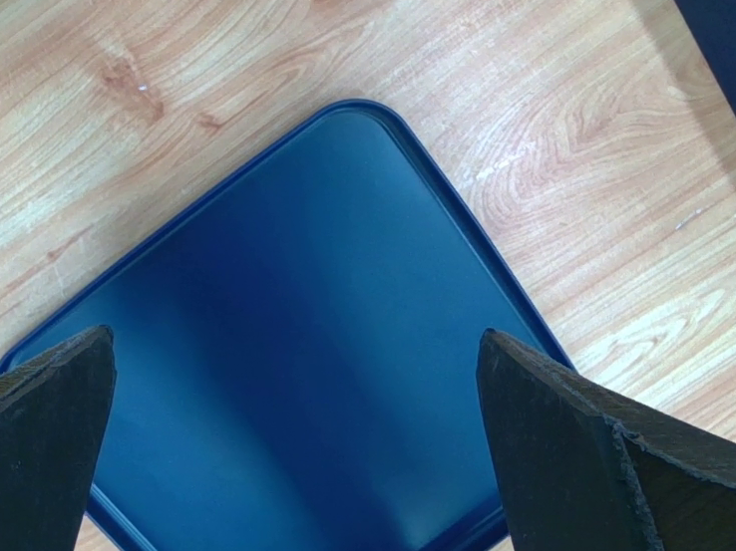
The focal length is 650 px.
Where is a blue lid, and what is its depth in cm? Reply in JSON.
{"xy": [311, 396], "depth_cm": 26.1}
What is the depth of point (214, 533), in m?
0.269
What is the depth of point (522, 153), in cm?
25.1
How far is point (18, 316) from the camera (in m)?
0.243
